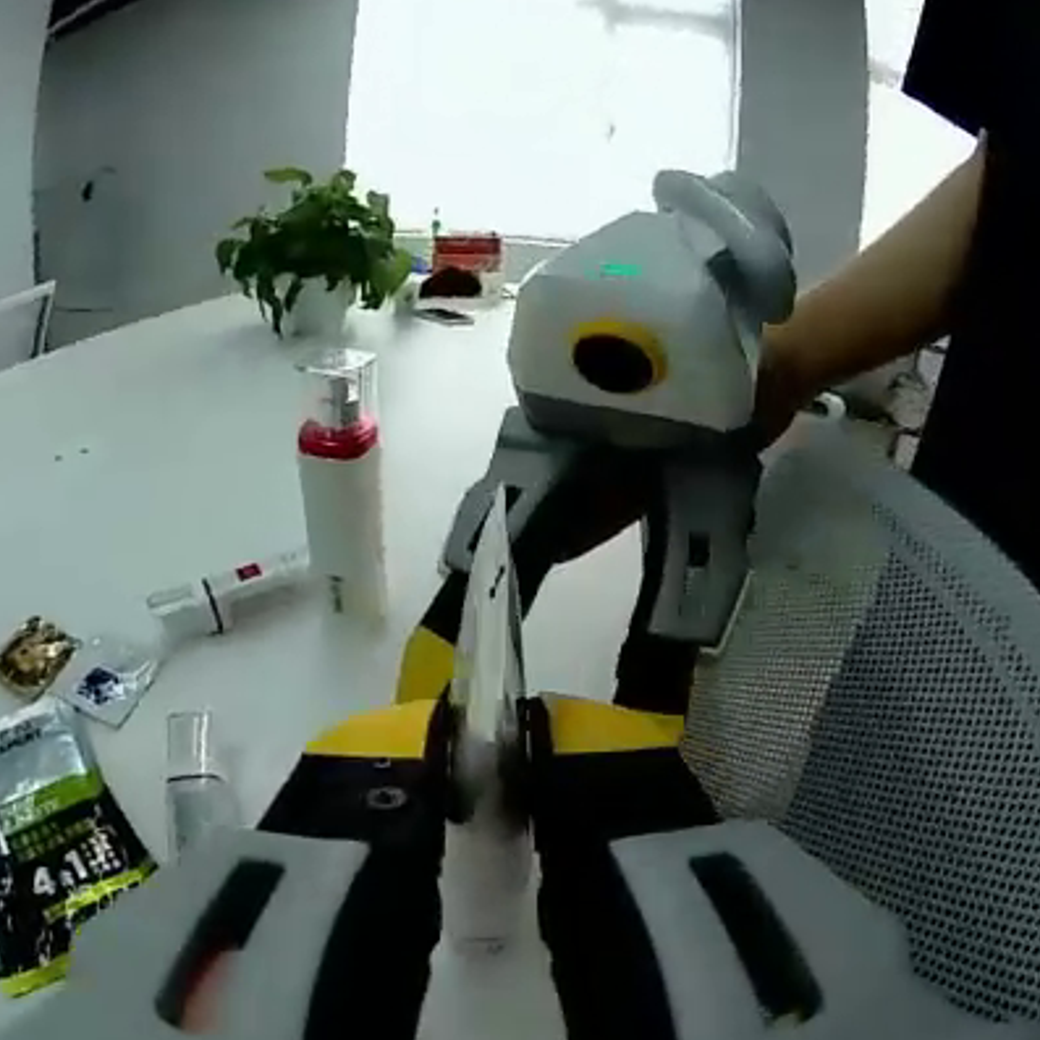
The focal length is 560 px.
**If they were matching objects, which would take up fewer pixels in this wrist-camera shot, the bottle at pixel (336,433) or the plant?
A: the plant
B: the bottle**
A

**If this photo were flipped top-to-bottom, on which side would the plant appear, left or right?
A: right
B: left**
B

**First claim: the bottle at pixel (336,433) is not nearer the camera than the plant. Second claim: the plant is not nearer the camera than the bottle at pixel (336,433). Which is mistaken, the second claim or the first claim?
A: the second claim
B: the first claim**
B

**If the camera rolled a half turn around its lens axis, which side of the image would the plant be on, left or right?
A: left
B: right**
B

